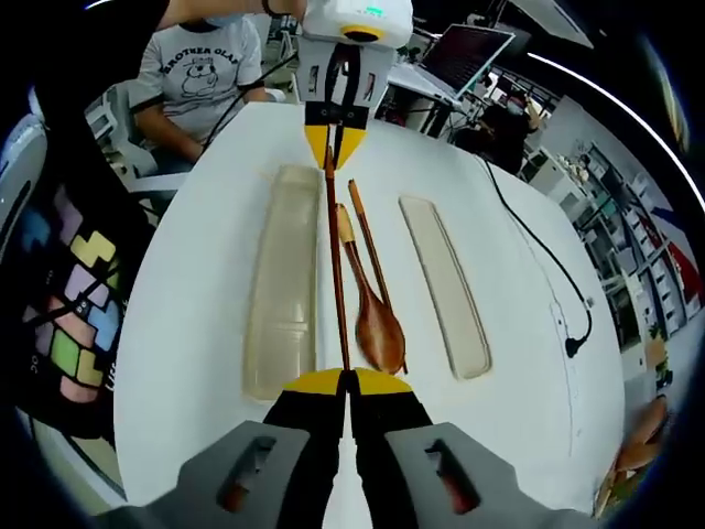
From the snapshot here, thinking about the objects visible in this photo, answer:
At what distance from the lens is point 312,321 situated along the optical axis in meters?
0.179

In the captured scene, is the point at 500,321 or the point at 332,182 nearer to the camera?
the point at 332,182

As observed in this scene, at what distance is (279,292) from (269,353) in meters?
0.051

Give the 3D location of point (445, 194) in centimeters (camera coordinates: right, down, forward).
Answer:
(15.6, -11.4, 34.4)

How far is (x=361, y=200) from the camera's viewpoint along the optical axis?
10.88 inches

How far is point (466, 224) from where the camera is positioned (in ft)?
1.034

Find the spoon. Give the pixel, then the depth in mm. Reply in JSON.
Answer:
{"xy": [375, 314], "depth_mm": 188}

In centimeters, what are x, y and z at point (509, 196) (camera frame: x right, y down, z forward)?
(38.6, -16.3, 44.8)

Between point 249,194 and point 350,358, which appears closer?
point 350,358

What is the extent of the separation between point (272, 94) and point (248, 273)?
2.527ft

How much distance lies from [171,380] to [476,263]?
1.148 feet

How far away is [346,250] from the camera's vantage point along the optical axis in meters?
0.227

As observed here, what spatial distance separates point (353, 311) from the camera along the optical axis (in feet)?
0.640

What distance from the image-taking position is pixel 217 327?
154 mm

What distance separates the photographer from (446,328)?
0.209 m

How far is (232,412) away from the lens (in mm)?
124

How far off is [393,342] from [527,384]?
0.199 m

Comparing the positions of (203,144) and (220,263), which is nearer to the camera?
(220,263)

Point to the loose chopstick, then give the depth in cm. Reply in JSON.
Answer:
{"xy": [369, 237], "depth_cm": 24.2}
